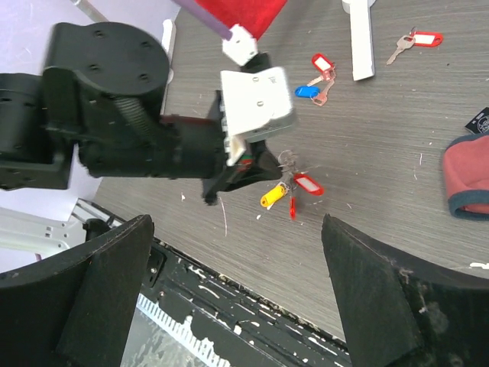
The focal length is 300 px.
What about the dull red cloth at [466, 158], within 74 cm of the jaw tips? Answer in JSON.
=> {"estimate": true}
